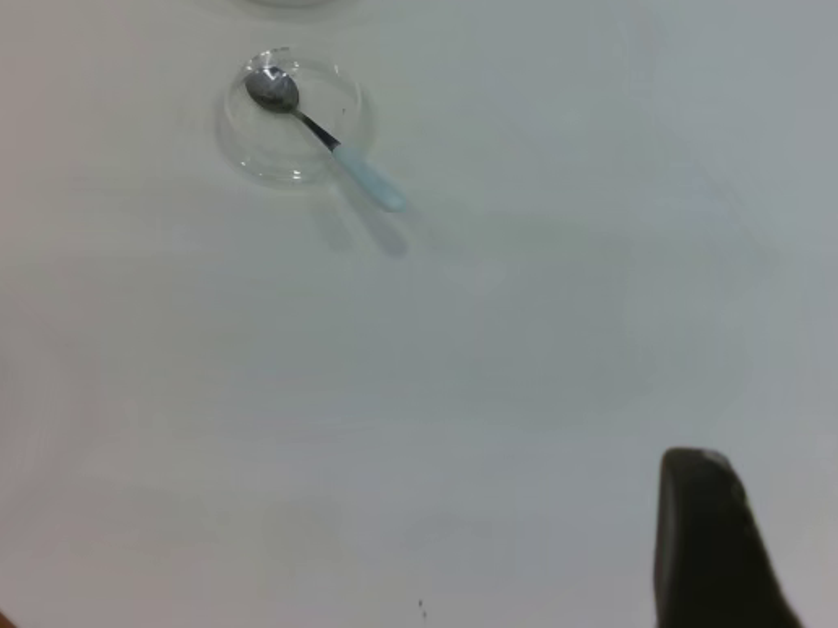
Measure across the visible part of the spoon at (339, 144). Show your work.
Real size ≈ 11.5 cm
Opposite edges: (254, 73), (405, 199)
Apparent size = √((405 - 254)² + (199 - 73)²) = 197 px
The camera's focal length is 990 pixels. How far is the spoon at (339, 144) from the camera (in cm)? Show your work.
Distance from the camera = focal length × real size / apparent size = 990 × 11.5 / 197 = 57.8 cm
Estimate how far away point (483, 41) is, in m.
0.607
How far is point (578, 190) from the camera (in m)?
0.557
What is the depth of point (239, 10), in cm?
59.9
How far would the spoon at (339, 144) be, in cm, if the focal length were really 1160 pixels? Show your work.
Distance from the camera = focal length × real size / apparent size = 1160 × 11.5 / 197 = 67.7 cm
